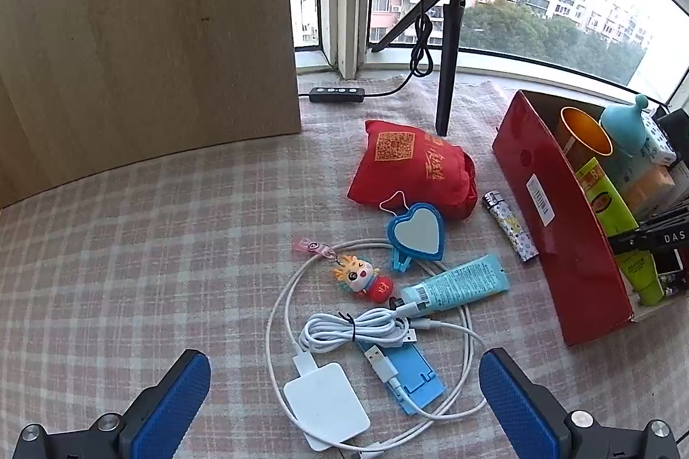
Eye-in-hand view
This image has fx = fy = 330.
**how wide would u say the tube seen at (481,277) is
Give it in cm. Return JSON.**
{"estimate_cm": 3.1}

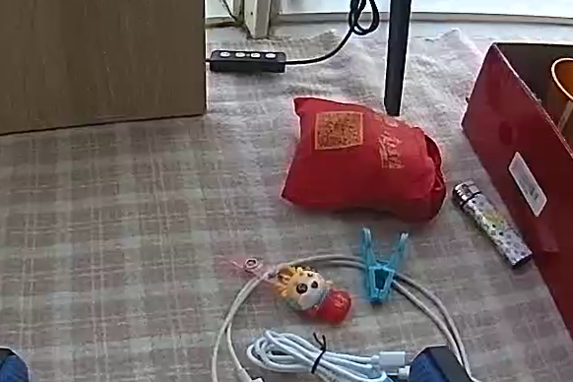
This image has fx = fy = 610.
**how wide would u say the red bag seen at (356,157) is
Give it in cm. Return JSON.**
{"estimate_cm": 10.7}

